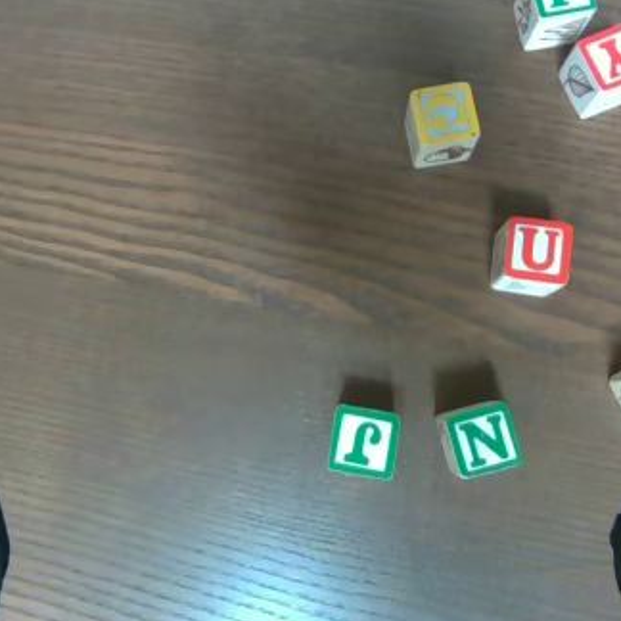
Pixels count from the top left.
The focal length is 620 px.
The lateral correction needed for the yellow-faced cube @ [441, 114] is to the right.
The Euclidean distance from the gripper fingertips to the green-edged cube @ [365, 428] is 196mm.
To point right at the yellow-faced cube @ [441, 114], the image-frame shift for the gripper is up.
